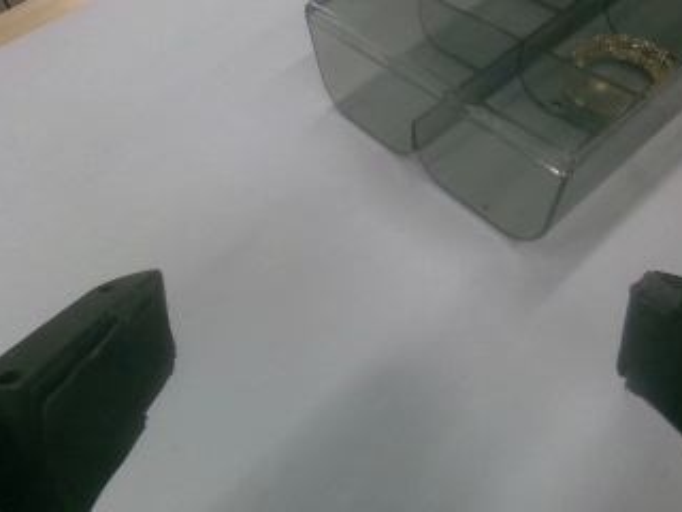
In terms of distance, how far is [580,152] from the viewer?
0.127 m

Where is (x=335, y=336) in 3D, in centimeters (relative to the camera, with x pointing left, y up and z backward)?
(0.2, -2.7, -16.0)

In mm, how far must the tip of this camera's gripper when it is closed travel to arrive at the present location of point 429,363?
49

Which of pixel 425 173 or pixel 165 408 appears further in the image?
pixel 425 173

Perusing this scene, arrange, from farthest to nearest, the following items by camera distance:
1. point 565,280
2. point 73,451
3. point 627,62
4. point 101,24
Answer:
point 101,24, point 627,62, point 565,280, point 73,451

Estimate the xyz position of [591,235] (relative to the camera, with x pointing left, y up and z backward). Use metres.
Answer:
(-0.090, 0.007, -0.164)

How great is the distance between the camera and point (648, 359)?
83 mm

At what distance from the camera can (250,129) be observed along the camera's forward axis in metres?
0.218

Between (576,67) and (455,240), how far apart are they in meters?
0.107

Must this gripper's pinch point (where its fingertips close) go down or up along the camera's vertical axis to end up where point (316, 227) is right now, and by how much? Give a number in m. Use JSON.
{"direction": "up", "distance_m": 0.019}

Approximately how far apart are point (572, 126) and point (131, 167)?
0.645ft

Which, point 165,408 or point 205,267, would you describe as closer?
point 165,408

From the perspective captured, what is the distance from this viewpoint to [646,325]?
3.23 inches

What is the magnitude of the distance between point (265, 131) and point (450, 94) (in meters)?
0.099

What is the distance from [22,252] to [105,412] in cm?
16.6

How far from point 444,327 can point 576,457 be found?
0.053m

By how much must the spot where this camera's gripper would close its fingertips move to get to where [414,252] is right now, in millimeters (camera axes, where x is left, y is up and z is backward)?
(-17, 9, -58)

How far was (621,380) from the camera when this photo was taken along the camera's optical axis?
0.138m

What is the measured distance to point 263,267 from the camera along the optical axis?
178 millimetres

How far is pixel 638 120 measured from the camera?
5.59 inches

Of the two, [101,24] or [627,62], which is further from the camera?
[101,24]

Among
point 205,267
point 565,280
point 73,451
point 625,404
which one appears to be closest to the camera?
point 73,451

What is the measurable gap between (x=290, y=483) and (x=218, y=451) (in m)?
0.026

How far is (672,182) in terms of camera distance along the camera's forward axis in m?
0.171

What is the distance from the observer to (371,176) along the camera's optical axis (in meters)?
0.193

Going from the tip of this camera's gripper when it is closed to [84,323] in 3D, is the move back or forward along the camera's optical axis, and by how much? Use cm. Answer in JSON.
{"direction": "back", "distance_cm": 4.3}

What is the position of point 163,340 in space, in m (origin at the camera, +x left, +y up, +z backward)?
(0.034, -0.016, -0.089)
